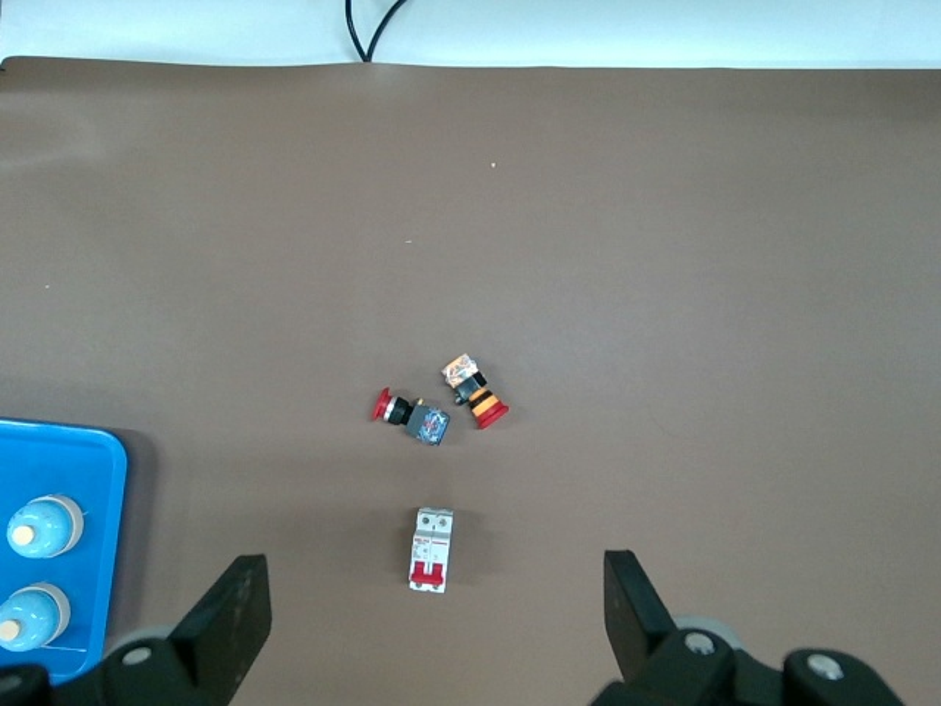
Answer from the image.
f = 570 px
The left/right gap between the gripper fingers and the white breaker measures twenty-six millimetres left.
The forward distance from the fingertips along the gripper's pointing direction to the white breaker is three hundred ninety-one millimetres.
